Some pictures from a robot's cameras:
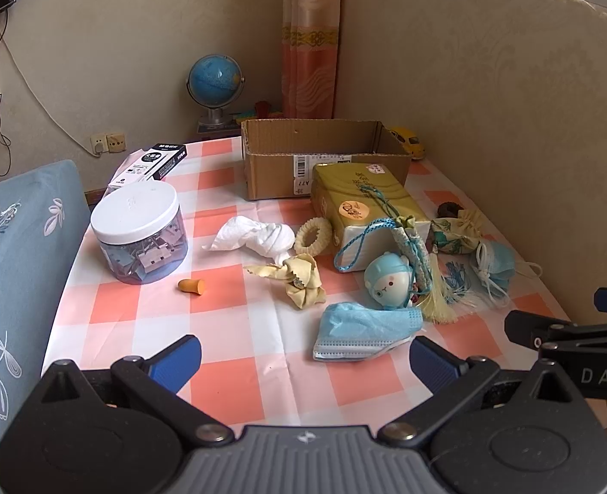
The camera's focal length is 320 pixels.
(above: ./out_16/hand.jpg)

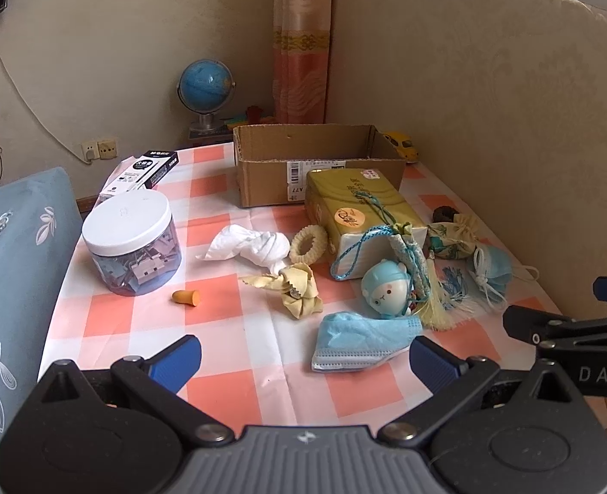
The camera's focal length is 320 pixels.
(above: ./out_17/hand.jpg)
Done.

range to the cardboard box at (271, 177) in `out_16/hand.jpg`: 15.8in
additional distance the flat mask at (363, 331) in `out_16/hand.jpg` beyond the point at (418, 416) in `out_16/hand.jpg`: 7.0in
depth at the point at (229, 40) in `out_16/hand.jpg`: 43.3in
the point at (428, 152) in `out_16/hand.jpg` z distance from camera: 22.4in
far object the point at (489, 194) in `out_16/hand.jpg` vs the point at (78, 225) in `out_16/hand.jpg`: the point at (78, 225) in `out_16/hand.jpg`
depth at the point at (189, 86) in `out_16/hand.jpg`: 41.7in
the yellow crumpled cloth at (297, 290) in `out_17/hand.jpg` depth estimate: 10.6in
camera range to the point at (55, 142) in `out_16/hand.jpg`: 43.2in
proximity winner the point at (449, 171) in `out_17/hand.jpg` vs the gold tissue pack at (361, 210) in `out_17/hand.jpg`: the gold tissue pack at (361, 210) in `out_17/hand.jpg`
